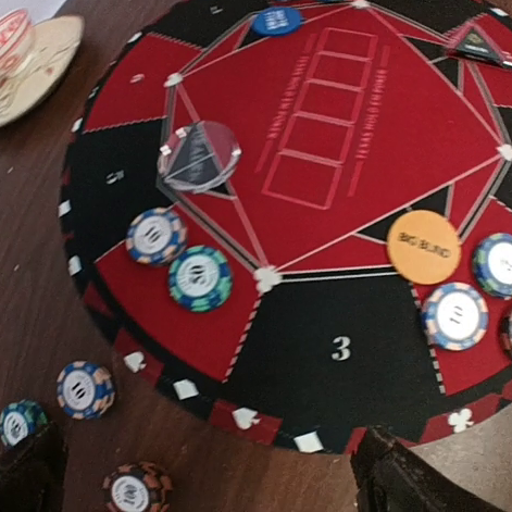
To center on the blue disc @ (276, 20), the arm must translate right.
In the pointing direction, the distance still to close between the jaws and the blue disc @ (276, 20) is 29.9 cm.
